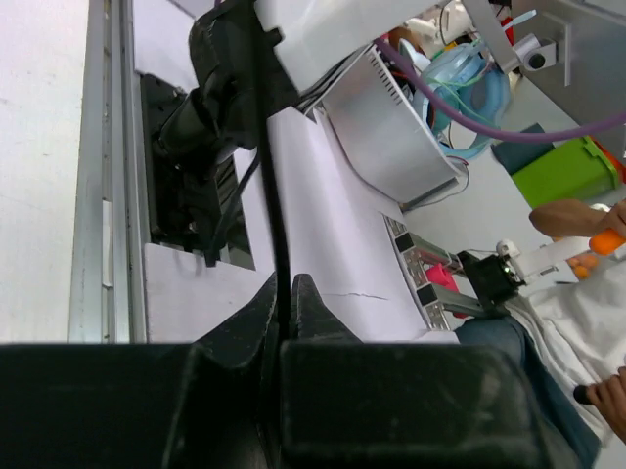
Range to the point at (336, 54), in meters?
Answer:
about 0.284m
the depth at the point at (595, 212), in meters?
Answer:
about 0.805m
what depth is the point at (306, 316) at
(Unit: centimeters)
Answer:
about 9.7cm
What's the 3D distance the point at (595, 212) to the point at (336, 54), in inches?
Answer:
about 31.2in
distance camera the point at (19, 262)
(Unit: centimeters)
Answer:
about 22.3cm
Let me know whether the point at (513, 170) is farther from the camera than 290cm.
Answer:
no
